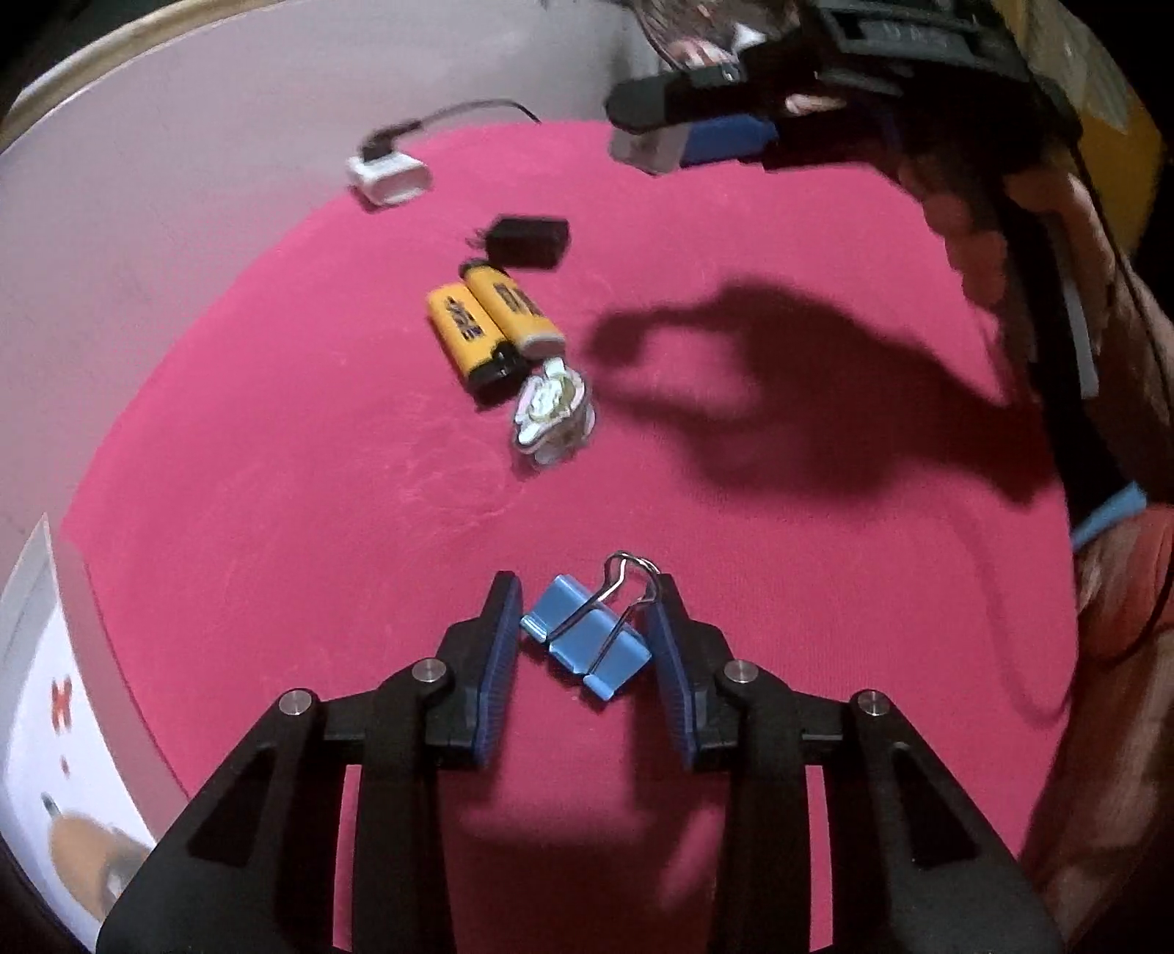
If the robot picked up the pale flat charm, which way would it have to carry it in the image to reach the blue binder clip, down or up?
down
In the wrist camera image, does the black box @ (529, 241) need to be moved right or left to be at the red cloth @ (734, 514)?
right
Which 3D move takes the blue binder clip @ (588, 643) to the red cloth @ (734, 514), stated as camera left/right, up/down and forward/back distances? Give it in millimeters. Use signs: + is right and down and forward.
(+52, -33, +33)
